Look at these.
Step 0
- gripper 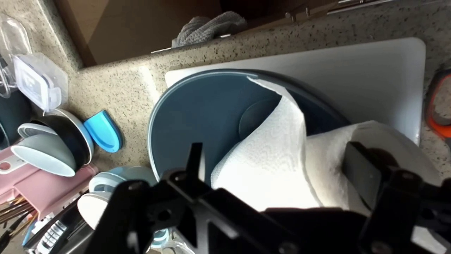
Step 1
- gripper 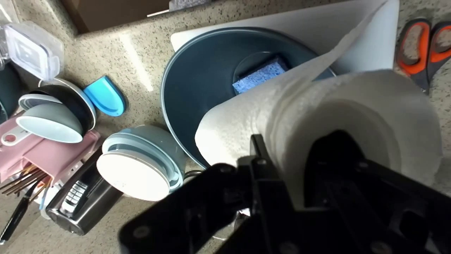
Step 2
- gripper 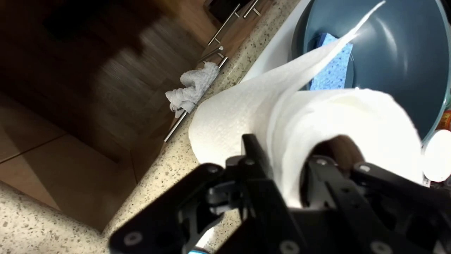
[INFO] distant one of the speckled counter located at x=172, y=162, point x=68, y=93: point x=68, y=93
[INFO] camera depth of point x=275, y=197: 94 mm
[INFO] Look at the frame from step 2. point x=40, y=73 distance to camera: 1008 mm
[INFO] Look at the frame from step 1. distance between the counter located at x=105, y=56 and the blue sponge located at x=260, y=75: 374 mm
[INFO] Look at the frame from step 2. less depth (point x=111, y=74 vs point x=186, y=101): point x=186, y=101
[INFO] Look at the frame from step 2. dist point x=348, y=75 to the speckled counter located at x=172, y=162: 364 mm
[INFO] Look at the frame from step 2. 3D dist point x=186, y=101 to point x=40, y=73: 851 mm
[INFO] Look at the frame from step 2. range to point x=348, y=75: 495 mm
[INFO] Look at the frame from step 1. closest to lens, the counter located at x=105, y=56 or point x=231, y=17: point x=231, y=17
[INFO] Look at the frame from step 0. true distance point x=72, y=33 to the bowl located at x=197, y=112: 441 mm
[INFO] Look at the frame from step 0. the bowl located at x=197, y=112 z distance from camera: 348 mm
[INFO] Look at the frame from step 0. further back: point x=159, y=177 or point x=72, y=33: point x=72, y=33
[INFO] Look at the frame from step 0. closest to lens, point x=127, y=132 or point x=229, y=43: point x=229, y=43
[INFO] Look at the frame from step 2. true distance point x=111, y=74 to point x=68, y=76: 161 mm
